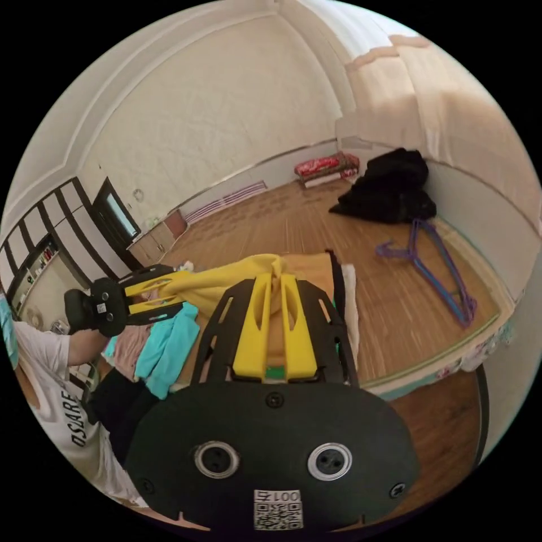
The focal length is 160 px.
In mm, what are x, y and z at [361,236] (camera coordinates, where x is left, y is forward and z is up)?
(-352, 569, 163)

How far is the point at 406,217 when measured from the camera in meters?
0.51

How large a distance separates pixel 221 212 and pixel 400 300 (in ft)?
6.99

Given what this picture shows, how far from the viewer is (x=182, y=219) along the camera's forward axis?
2.15 m

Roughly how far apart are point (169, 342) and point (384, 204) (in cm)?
100.8

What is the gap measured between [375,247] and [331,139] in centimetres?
182.0

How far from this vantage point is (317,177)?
4.162 ft

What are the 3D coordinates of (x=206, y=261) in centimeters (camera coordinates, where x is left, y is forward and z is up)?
(42.5, 95.9, 10.2)

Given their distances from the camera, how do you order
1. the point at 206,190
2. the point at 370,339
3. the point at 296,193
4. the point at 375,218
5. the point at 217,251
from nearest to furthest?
1. the point at 370,339
2. the point at 375,218
3. the point at 217,251
4. the point at 296,193
5. the point at 206,190

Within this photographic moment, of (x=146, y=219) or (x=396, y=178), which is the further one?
(x=146, y=219)

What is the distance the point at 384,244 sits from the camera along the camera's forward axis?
1.575ft

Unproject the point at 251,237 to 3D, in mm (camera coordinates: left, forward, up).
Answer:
(132, 948, 242)

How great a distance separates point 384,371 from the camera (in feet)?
0.81

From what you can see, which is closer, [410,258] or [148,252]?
[410,258]

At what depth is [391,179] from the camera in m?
0.48

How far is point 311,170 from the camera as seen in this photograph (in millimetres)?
1241

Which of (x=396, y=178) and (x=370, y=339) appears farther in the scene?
(x=396, y=178)

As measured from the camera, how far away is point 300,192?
131.6 cm

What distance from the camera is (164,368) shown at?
39.9 centimetres

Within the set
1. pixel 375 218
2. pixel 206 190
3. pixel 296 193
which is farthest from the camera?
pixel 206 190

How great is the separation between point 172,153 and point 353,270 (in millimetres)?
2530

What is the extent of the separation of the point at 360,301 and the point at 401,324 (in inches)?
4.91

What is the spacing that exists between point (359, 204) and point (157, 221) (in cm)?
288.6
